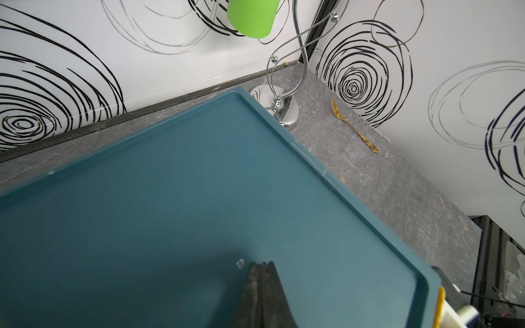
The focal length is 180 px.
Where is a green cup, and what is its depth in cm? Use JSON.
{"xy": [250, 14], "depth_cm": 29.3}
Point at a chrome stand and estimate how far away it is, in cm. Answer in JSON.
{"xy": [276, 99], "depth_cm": 47.9}
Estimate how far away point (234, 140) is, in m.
0.149
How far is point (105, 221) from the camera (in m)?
0.116
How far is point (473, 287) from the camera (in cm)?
40.1
